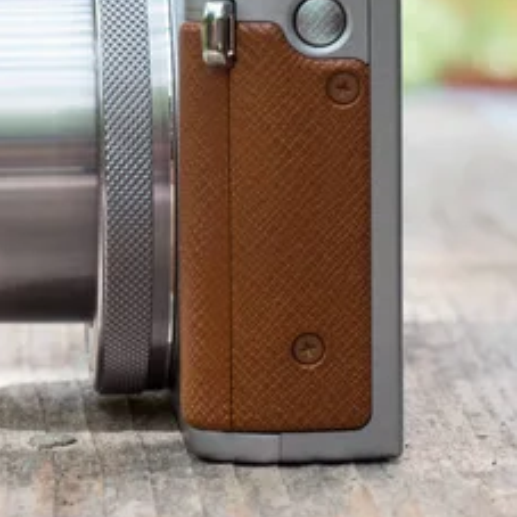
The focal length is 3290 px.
Operator: Can you estimate how long the brown leather grip @ (274,238) is?
1. 5 cm
2. 8 cm
Robot: 1
Operator: Find the true width of the brown leather grip @ (274,238). Round it.
Robot: 2 cm.
Operator: need distance the brown leather grip @ (274,238) to the vintage camera @ (144,153)
Round it.
Robot: 2 cm.
Operator: Guess how far the lens front ring is from the lens.
1. 29 cm
2. 41 cm
3. 20 cm
4. 59 cm
Robot: 2
Operator: I'd like the distance from the camera to the brown leather grip @ (274,238).
1. 40 cm
2. 28 cm
Robot: 1
